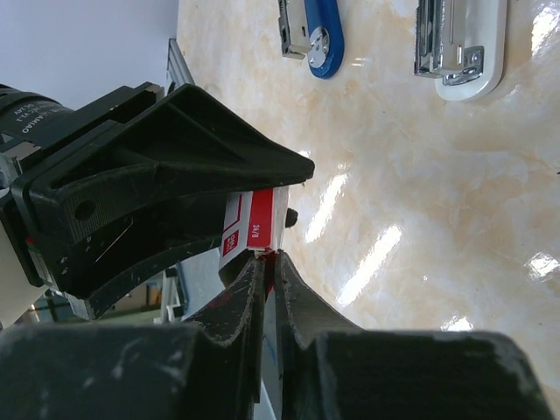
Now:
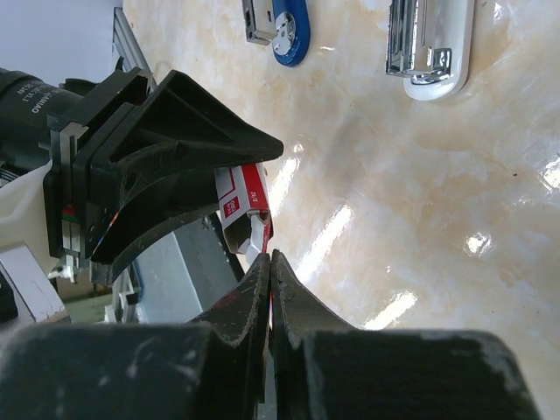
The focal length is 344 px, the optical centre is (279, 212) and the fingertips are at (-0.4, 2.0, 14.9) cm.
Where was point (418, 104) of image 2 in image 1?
[451, 105]
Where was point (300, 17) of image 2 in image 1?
[334, 30]
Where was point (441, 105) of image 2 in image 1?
[475, 104]
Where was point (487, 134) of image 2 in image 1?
[527, 131]
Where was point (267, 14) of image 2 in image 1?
[301, 29]
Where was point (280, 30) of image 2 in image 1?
[315, 44]
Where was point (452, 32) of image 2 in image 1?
[484, 30]
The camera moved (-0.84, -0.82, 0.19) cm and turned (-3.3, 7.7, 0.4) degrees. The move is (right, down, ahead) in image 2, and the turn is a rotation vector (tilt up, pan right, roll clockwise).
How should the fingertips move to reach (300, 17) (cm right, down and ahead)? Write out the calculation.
Same point in image 1: (334, 30)
Lens distortion: small
Corrected for the turn = (334, 30) rotated by (3.3, -7.7, -0.4) degrees = (287, 6)
Disparity in x = 287 − 300 = -13 px
Pixels from centre = 287 − 279 = 8 px
Depth = (focal length × move right − pixels from centre × move ahead) ÷ disparity = (344 × (-0.84) − 8 × 0.19) ÷ (-13) = (-288.96 − 1.52) ÷ (-13) = -290.48 ÷ (-13) = 22.3 cm
Right of the camera ≈ 1.4 cm
Down from the camera ≈ -12.8 cm
From the fingertips = (right, down, depth) − fingertips = (1.4, -12.8, 22.3) − (-0.4, 2.0, 14.9) = (1.8, -14.8, 7.4) cm
Between the fingers? no
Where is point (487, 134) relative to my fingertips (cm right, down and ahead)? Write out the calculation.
Same point in image 1: (527, 131)
Lens distortion: small
Corrected for the turn = (527, 131) rotated by (3.3, -7.7, -0.4) degrees = (465, 116)
Disparity in x = 465 − 487 = -22 px
Pixels from centre = 465 − 279 = 186 px
Depth = (focal length × move right − pixels from centre × move ahead) ÷ disparity = (344 × (-0.84) − 186 × 0.19) ÷ (-22) = (-288.96 − 35.34) ÷ (-22) = -324.3 ÷ (-22) = 14.7 cm
Right of the camera = (x − centre x) × depth ÷ focal length = (487 − 279) × 14.7 ÷ 344 = 8.9 cm
Down from the camera = (y − centre y) × depth ÷ focal length = (134 − 212) × 14.7 ÷ 344 = -3.3 cm
From the fingertips = (right, down, depth) − fingertips = (8.9, -3.3, 14.7) − (-0.4, 2.0, 14.9) = (9.3, -5.3, -0.2) cm
Between the fingers? no
